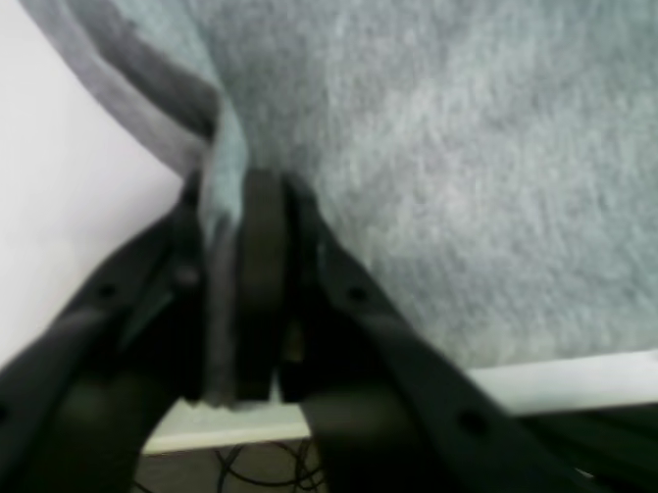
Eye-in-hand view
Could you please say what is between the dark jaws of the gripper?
A raised fold of the cloth is between the gripper's jaws.

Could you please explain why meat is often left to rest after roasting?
Resting lets the juices settle back through the meat, so less is lost when it is carved.

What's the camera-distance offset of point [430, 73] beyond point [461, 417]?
73 millimeters

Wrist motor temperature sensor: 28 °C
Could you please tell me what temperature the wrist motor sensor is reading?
The wrist motor temperature sensor is reading 28 °C.

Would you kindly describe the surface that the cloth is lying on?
The cloth is lying on a smooth white surface, like a tabletop.

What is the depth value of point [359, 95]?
137 millimeters

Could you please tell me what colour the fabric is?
Grey

